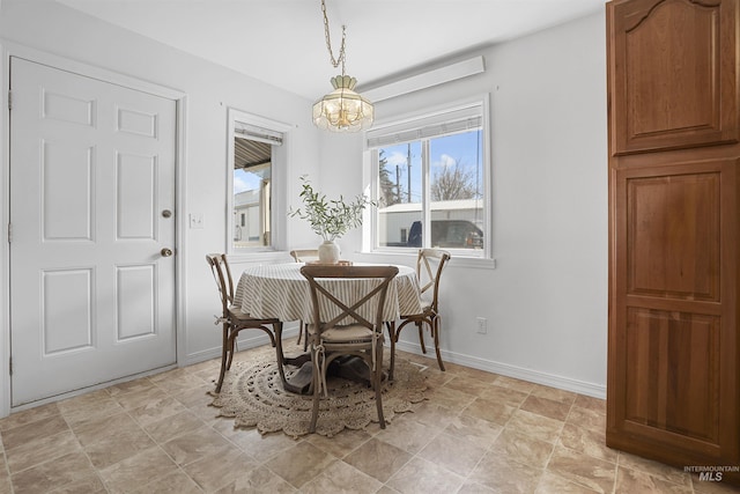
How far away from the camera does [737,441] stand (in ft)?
4.84

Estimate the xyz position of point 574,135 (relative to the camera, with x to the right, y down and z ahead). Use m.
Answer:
(1.40, -0.76, 2.43)

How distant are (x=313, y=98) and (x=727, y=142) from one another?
11.2ft

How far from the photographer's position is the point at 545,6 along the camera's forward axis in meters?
2.30

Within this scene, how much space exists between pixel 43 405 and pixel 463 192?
335 cm

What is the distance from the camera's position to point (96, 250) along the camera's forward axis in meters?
2.46

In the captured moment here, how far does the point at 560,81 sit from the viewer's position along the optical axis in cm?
248

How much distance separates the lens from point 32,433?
1.90 metres

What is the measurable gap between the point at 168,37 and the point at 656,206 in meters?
3.34

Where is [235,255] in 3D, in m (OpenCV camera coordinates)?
(-1.25, 0.07, 3.27)

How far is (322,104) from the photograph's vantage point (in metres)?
2.35

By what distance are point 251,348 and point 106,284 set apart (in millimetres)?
1323

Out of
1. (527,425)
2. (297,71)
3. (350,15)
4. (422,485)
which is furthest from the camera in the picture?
(297,71)

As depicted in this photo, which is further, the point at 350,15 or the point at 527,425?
the point at 350,15

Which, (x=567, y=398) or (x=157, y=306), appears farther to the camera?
(x=157, y=306)

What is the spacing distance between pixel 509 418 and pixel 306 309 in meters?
1.34

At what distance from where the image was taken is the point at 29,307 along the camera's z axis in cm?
219

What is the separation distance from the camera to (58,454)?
172 cm

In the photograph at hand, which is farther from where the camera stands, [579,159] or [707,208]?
[579,159]

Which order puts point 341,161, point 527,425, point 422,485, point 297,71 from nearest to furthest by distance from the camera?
1. point 422,485
2. point 527,425
3. point 297,71
4. point 341,161

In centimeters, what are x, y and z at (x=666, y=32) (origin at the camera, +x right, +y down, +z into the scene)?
(134, -97, 160)

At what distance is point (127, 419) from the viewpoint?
2.05m

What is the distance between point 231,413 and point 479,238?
7.36ft
